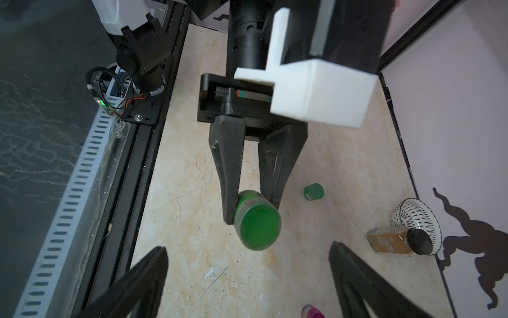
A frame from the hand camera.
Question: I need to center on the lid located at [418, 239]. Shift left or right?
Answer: Pretty sure it's right.

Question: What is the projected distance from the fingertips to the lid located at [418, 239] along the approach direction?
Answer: 6.9 in.

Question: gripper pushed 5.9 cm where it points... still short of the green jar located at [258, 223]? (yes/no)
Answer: no

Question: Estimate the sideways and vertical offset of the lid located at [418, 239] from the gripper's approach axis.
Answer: Move the gripper 12.8 in to the right and 7.9 in down.

